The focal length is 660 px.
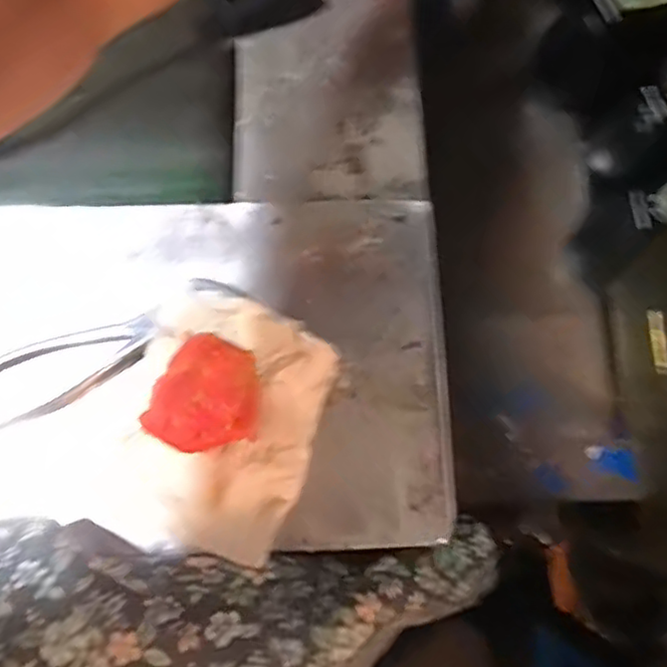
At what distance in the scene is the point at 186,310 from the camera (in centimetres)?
42.3

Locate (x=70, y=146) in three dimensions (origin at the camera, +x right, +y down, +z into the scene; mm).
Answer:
(-186, -133, 473)

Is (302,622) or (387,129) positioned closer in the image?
(302,622)

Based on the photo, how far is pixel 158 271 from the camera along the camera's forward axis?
1.412ft

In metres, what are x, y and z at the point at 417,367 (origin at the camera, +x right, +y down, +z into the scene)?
(0.054, 0.021, 0.420)

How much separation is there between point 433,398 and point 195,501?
156 mm

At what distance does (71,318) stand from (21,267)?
0.051m

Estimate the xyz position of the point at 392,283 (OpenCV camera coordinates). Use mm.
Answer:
(40, -34, 434)

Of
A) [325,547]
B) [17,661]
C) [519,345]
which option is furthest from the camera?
[519,345]

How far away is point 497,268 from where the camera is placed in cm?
51.3

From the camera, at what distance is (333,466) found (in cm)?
41.2

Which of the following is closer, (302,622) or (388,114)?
(302,622)

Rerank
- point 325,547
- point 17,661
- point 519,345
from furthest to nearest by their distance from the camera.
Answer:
1. point 519,345
2. point 325,547
3. point 17,661

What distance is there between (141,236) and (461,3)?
350mm

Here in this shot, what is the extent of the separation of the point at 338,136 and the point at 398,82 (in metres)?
0.069

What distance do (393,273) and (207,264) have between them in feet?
0.400

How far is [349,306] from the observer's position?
0.431 metres

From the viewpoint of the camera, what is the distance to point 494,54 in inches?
22.43

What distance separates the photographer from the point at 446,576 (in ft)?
1.350

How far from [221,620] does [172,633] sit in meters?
0.024

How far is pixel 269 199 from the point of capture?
448 millimetres

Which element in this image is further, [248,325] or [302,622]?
[248,325]

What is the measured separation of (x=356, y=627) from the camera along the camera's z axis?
368mm
